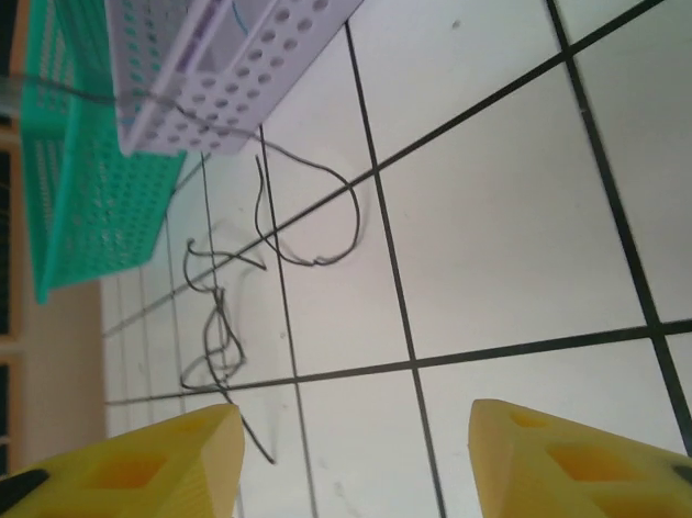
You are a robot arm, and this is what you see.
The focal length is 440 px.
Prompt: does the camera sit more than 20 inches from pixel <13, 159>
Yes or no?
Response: Yes.

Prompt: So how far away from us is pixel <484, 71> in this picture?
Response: 0.180 meters.

